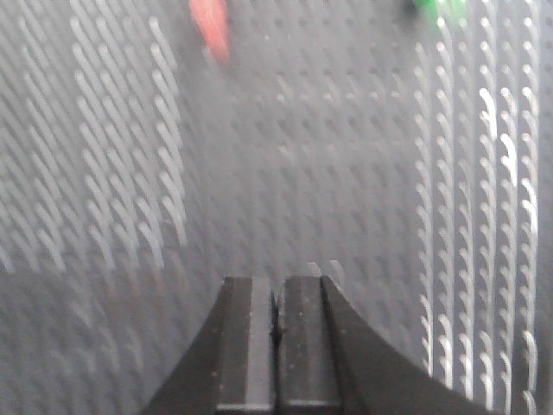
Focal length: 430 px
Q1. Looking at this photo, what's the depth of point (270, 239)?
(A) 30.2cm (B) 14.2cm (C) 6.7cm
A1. A

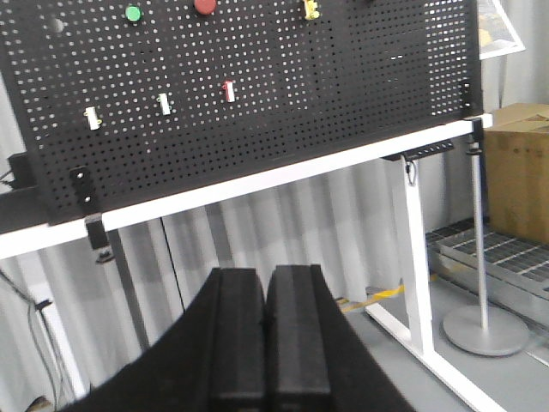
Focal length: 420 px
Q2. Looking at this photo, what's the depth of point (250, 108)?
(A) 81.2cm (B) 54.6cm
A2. A

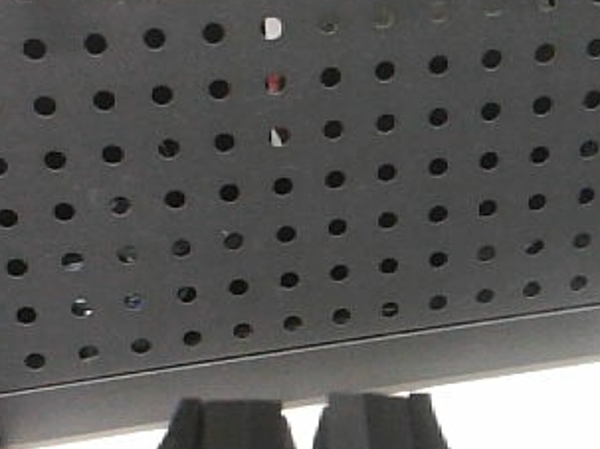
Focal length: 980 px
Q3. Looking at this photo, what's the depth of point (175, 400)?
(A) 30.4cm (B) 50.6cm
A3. A

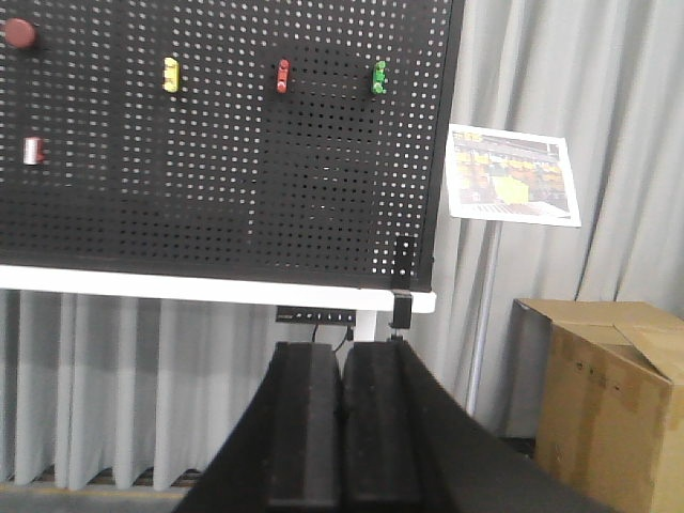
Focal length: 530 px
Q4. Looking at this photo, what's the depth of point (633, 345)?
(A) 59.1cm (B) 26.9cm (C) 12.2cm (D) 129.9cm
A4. D

